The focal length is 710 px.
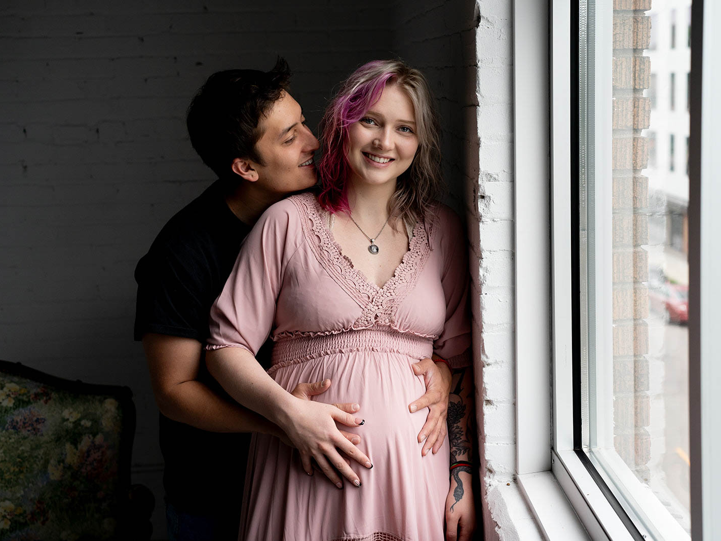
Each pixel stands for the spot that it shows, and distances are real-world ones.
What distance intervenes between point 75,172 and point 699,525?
106 inches

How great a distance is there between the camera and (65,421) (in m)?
2.41

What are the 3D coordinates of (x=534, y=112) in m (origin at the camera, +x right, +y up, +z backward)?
(0.40, 0.36, -1.61)

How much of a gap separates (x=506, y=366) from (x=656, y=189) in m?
0.62

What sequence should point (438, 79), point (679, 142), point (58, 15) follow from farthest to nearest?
point (58, 15) > point (438, 79) > point (679, 142)

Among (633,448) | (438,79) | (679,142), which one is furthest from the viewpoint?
(438,79)

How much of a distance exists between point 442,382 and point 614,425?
422 mm

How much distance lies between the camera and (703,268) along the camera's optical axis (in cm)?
97

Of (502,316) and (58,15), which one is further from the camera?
(58,15)

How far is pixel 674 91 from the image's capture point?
43.5 inches

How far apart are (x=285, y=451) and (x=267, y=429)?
0.07m

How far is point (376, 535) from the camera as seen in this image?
159 cm

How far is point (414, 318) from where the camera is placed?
166 centimetres

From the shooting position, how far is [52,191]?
9.79 feet

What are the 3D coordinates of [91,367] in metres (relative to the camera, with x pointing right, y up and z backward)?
(-1.21, -0.44, -3.17)

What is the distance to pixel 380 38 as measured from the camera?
2973mm

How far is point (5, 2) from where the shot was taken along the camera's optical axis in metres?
2.85

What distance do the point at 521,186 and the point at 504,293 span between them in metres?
0.25

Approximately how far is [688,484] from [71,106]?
2.68m

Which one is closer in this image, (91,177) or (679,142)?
(679,142)

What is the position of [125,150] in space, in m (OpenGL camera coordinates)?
(-0.99, 0.51, -2.98)

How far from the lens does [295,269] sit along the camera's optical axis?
164cm

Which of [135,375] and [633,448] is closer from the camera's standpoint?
[633,448]
